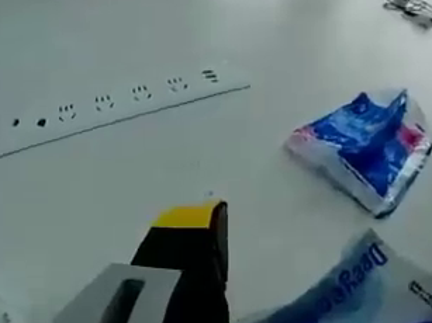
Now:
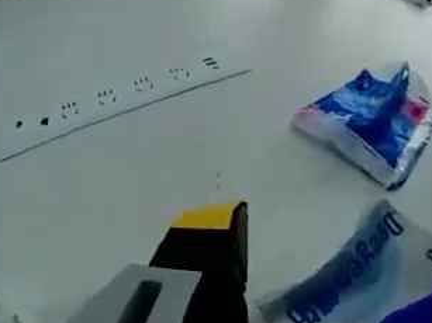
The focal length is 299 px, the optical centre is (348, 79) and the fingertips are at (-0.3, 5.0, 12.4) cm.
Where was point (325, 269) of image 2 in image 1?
[307, 295]
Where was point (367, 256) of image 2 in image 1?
[350, 284]
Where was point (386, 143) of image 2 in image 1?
[377, 172]
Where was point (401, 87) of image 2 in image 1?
[398, 114]
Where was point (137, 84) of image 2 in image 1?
[135, 92]
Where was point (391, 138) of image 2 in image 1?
[384, 166]
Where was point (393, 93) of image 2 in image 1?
[389, 119]
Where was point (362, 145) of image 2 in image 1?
[353, 173]
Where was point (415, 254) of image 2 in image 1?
[398, 285]
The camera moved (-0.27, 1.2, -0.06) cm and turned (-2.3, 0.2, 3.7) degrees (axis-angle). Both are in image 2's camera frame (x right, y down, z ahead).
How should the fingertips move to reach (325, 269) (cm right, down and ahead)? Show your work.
Same point in image 1: (307, 295)
Lens distortion: too large to triangulate
Depth by eye ≈ 12.6 cm
Right of the camera ≈ -1.2 cm
Down from the camera ≈ 9.5 cm
Offset = (right, down, depth) - fingertips = (-1.2, 9.5, 12.6) - (-0.3, 5.0, 12.4) = (-0.9, 4.5, 0.2) cm
Between the fingers? no
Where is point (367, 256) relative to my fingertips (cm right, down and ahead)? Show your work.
Same point in image 1: (350, 284)
Lens distortion: too large to triangulate
Depth by eye ≈ 14.3 cm
Right of the camera ≈ 1.1 cm
Down from the camera ≈ 9.7 cm
Offset = (right, down, depth) - fingertips = (1.1, 9.7, 14.3) - (-0.3, 5.0, 12.4) = (1.4, 4.7, 1.9) cm
Between the fingers? no
